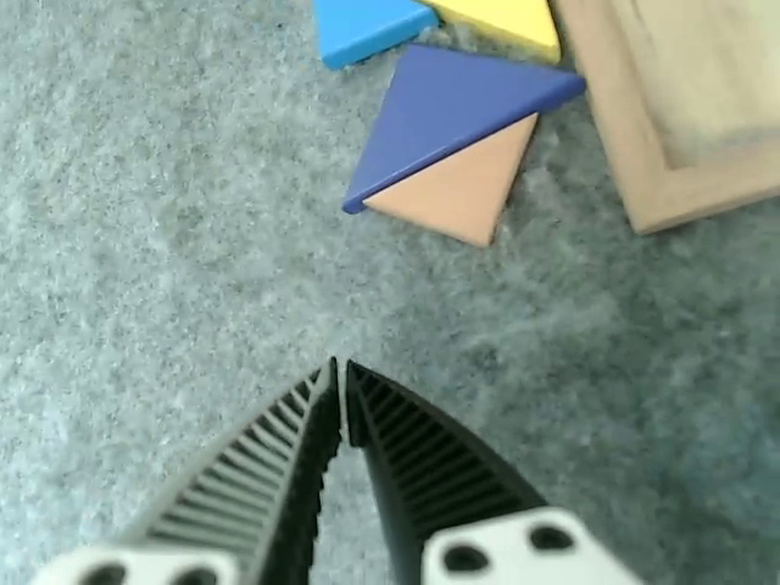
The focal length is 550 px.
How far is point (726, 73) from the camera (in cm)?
12.0
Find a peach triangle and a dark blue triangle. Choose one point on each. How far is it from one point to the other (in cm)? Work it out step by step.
Peach triangle: pixel (457, 188), depth ≈ 13.6 cm
Dark blue triangle: pixel (451, 116), depth ≈ 13.7 cm
Difference in the image plane ≈ 1.8 cm
Depth difference = 13.7 - 13.6 = 0.1 cm
Straight-line distance = √(difference in the image plane² + depth difference²) = √(1.8² + 0.1²) = 1.8 cm
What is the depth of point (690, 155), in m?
0.119
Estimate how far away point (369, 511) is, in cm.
14.6
